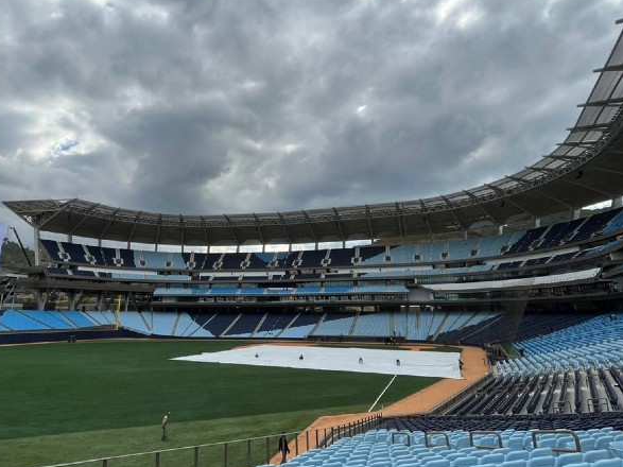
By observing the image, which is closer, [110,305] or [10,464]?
[10,464]

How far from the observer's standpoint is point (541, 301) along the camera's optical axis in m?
50.6

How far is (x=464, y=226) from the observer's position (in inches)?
2569

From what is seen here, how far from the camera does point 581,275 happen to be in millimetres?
41942

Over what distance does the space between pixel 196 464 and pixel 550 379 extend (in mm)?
18656

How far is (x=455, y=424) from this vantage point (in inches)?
576

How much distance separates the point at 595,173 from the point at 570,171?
9.25ft

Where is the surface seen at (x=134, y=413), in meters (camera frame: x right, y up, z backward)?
(-7.97, -8.06, -18.40)

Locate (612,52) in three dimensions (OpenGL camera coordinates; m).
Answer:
(15.39, 9.33, -22.80)

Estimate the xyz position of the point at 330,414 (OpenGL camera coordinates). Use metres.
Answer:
(0.82, -8.37, -19.77)

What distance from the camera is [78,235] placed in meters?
68.0

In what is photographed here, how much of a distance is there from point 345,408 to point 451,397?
5.52 meters

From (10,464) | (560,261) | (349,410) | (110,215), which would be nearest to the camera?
(10,464)

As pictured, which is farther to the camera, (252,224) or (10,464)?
(252,224)

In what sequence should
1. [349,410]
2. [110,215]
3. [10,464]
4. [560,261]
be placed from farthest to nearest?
1. [110,215]
2. [560,261]
3. [349,410]
4. [10,464]

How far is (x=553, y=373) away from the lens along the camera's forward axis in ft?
74.3

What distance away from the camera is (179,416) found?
18248mm

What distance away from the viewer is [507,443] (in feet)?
31.0

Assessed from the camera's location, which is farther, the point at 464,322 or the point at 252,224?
the point at 252,224

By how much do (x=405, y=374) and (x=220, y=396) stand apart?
14.9m

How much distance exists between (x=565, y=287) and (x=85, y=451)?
151ft

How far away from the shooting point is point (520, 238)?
5835 centimetres

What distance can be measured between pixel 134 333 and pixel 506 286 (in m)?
51.0
